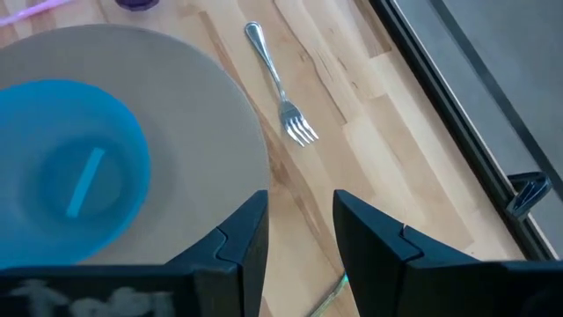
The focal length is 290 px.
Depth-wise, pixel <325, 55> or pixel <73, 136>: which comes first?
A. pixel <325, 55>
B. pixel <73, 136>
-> B
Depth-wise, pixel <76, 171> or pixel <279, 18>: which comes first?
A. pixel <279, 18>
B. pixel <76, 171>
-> B
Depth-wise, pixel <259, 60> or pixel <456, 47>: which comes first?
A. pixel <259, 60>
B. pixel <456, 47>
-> A
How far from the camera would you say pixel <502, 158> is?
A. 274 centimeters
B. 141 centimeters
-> B
